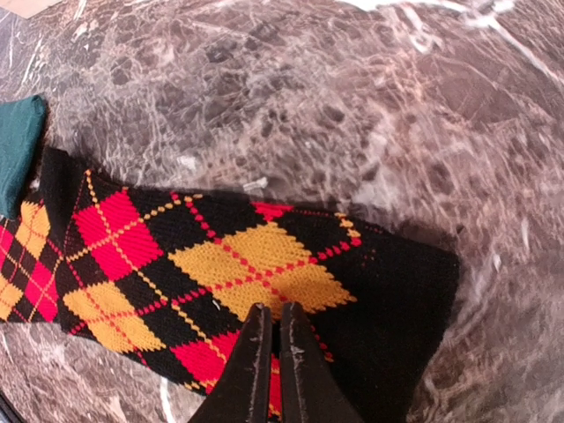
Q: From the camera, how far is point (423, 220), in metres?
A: 0.08 m.
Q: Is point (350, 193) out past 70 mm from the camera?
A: Yes.
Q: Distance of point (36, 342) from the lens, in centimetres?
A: 15 cm.
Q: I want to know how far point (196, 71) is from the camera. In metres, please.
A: 0.11 m.
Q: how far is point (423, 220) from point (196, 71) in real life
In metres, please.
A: 0.10 m.
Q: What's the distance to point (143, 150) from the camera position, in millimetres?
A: 116 mm.
